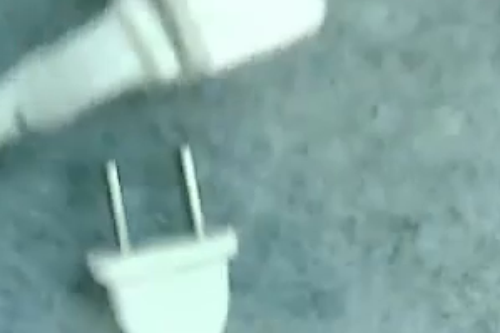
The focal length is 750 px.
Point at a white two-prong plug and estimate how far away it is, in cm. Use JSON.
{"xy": [166, 286], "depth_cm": 12.9}
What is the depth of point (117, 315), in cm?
13.1
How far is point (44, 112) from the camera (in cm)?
11.4
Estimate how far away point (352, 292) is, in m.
0.144
